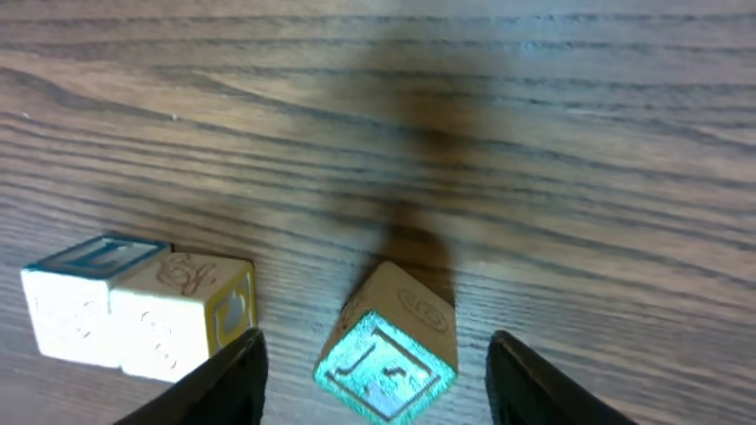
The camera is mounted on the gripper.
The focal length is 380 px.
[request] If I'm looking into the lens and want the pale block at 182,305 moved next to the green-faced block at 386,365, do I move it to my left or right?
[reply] Left.
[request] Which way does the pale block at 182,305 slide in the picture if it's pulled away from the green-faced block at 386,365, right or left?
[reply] Left.
